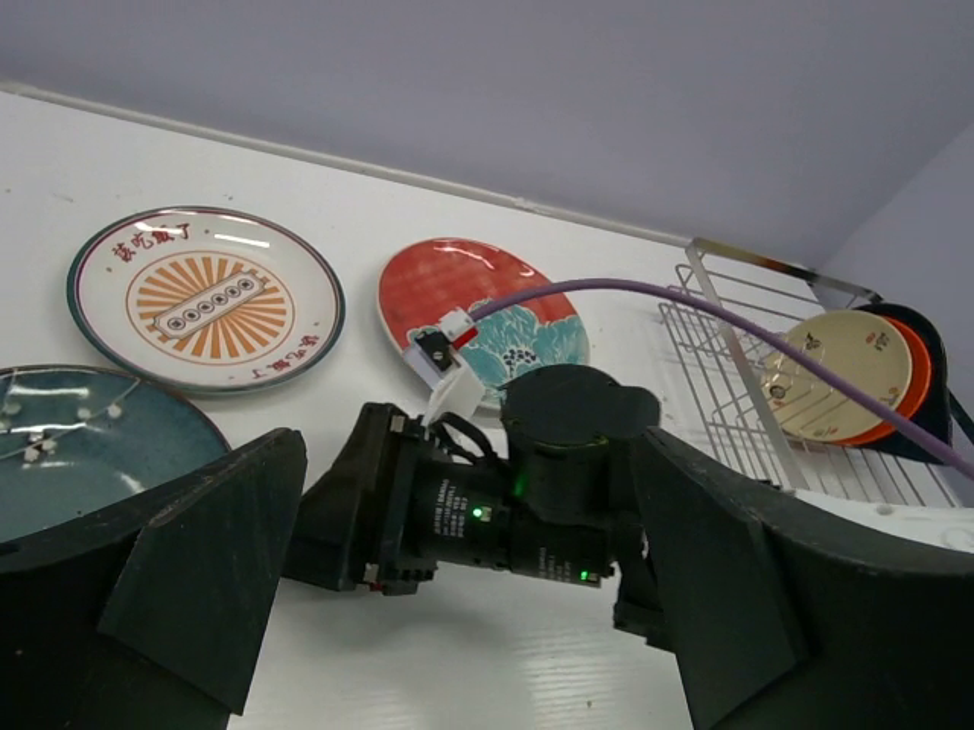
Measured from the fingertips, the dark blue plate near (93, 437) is 13.4 inches away.
